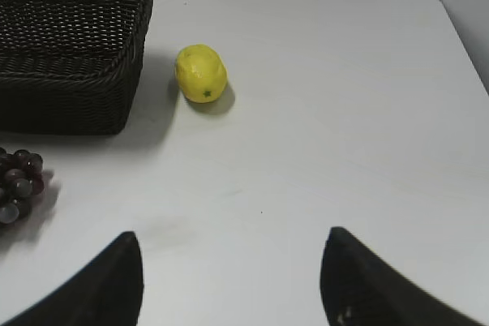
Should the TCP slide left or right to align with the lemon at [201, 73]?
Should be left.
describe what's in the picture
A white surface with a yellow fruit, a dark woven basket and some dark grapes at the left, and two dark gripper fingers at the bottom edge.
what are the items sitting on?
a plain white tabletop
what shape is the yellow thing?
It's a rounded oval, a bit longer than it is wide.
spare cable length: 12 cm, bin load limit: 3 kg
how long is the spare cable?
The spare cable is 12 cm long.
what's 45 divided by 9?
it's 5
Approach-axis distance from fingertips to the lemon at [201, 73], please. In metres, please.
Around 0.388 m to go.
